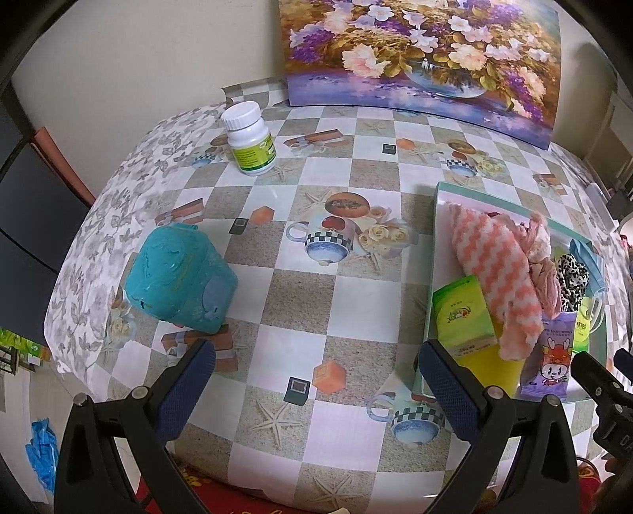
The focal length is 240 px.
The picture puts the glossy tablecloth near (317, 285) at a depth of 24.0 cm.
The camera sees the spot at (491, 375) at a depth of 14.6 cm.
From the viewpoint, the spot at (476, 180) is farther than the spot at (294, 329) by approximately 5.2 cm.
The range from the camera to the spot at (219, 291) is 21.1 cm.
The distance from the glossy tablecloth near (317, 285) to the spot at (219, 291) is 9.5 cm.
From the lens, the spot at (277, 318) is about 23.0 cm away.
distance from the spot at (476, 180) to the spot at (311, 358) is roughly 32.4 cm
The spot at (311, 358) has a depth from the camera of 21.0 cm.
